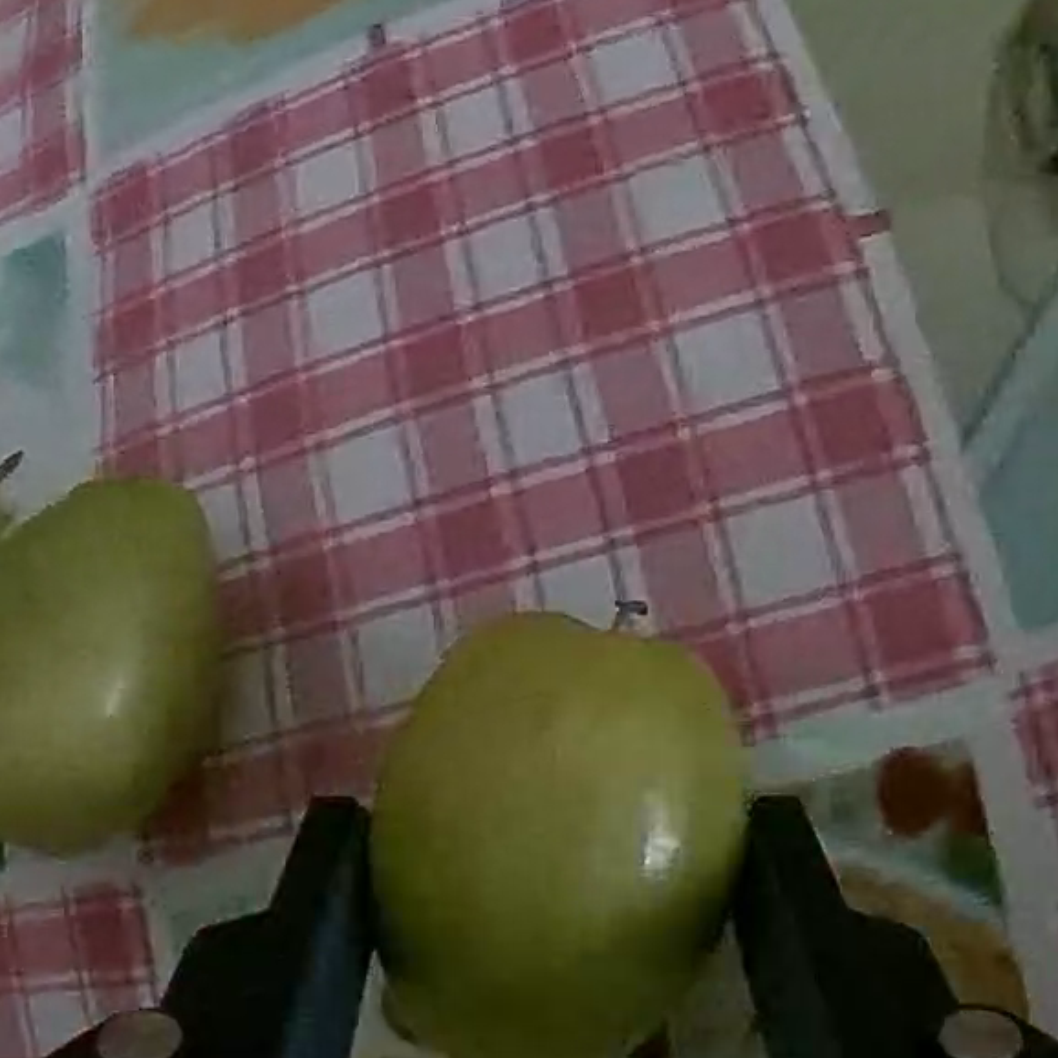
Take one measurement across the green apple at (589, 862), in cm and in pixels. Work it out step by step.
Real size ≈ 3.5 cm
Endpoints: (371, 818), (730, 891)
Size in the image = √((730 − 371)² + (891 − 818)²) = 366 px
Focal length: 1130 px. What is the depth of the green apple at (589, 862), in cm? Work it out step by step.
Distance from the camera = focal length × real size ÷ size in the image = 1130 × 3.5 ÷ 366 = 10.8 cm
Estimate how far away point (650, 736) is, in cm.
10.4
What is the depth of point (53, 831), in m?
0.138
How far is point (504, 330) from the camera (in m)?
0.158
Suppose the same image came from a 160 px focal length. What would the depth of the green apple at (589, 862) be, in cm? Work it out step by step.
Distance from the camera = focal length × real size ÷ size in the image = 160 × 3.5 ÷ 366 = 1.5 cm
